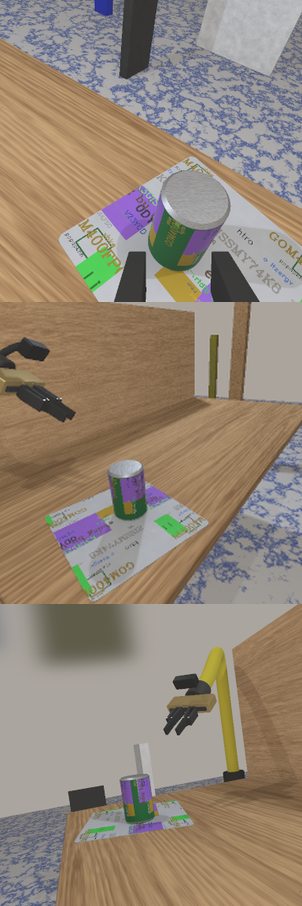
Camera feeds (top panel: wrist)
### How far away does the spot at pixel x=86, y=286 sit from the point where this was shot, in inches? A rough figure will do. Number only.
12

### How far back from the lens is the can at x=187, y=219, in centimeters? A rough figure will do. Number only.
26

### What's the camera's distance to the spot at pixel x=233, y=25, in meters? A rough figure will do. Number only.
2.27

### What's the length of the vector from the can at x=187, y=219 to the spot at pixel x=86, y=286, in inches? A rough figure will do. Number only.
6

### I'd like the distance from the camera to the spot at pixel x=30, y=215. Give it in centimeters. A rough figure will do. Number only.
36

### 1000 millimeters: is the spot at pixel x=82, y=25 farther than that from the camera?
yes

